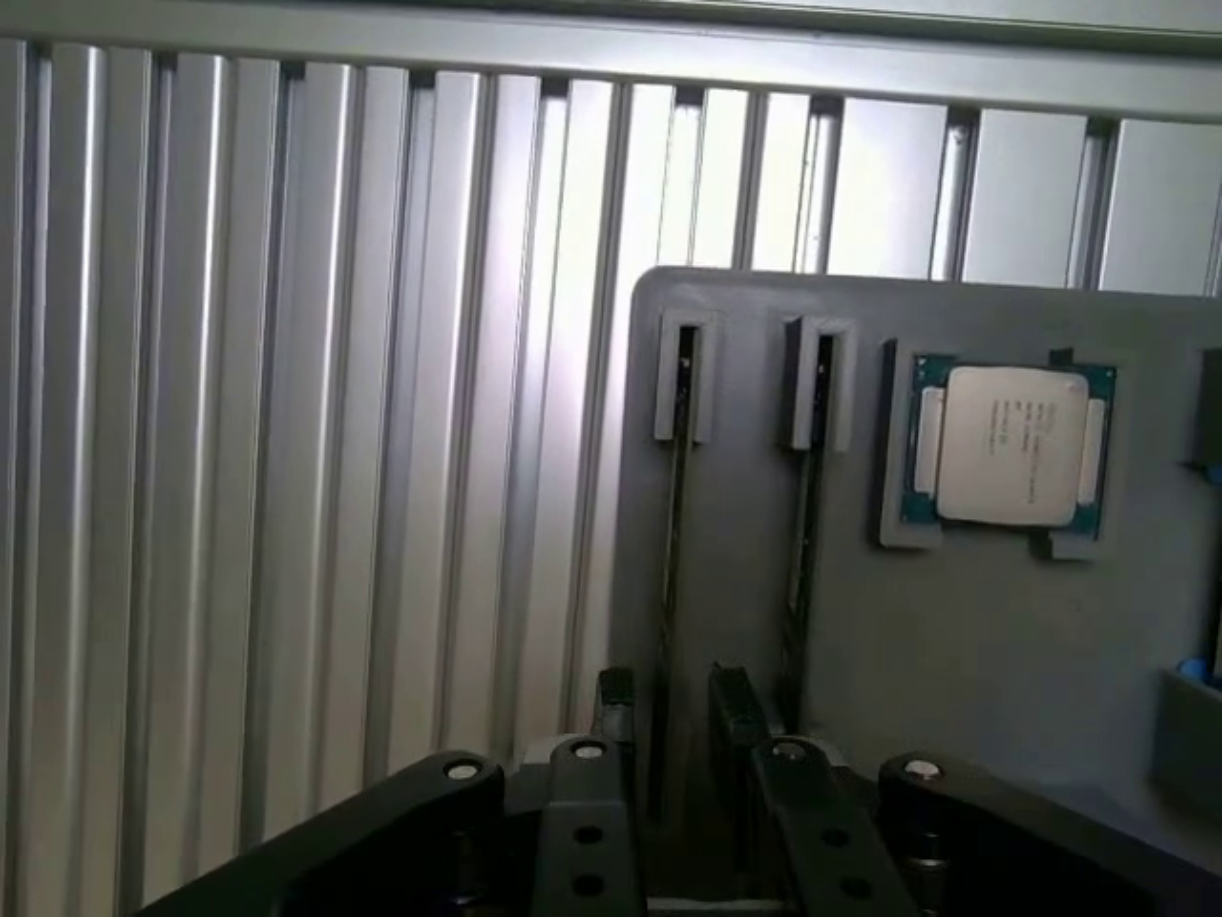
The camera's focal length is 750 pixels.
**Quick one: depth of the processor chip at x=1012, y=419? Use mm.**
200 millimetres

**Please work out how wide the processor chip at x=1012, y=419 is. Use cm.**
3.8 centimetres

